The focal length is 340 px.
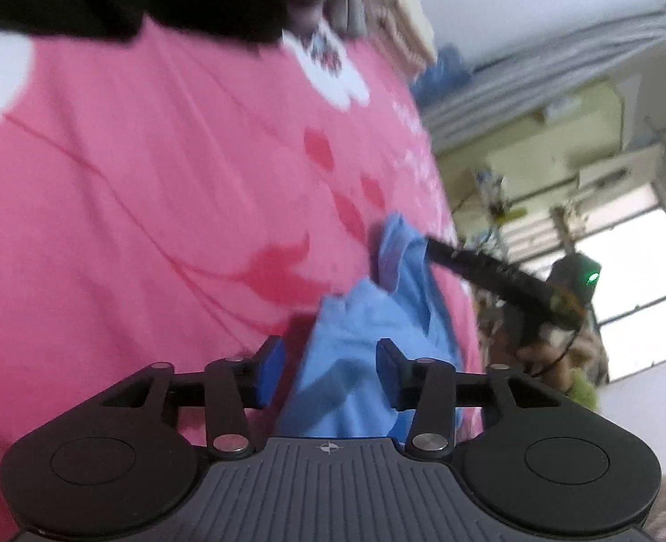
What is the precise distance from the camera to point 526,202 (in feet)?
7.336

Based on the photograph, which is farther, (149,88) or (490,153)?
(490,153)

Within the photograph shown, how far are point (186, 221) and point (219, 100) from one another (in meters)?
0.093

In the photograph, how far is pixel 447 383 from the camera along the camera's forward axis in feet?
0.283

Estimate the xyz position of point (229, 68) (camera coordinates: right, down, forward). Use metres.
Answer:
(-0.074, -0.145, 0.202)

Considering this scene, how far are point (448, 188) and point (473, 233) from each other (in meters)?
0.719

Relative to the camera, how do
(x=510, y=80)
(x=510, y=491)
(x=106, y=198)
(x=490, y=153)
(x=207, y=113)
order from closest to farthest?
(x=510, y=491) → (x=106, y=198) → (x=207, y=113) → (x=510, y=80) → (x=490, y=153)

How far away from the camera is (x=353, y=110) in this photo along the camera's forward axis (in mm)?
385

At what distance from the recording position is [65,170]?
0.097m

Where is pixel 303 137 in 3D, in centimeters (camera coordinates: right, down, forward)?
(-2.4, -11.1, 26.4)

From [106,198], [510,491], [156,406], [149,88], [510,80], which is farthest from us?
[510,80]

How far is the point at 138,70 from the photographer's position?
0.440ft

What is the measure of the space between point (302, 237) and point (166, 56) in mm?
150

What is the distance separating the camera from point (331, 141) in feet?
1.000

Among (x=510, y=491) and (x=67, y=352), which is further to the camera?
(x=67, y=352)

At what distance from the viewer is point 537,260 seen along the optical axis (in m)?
2.653

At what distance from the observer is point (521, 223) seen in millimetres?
2692

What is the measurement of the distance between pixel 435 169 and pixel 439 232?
0.629ft

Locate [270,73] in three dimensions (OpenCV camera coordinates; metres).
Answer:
(-0.053, -0.169, 0.250)

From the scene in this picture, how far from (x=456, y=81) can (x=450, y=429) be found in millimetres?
1883

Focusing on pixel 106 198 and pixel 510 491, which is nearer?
pixel 510 491

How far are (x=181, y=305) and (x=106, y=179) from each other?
64 millimetres

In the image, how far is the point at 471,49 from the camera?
142.6 cm
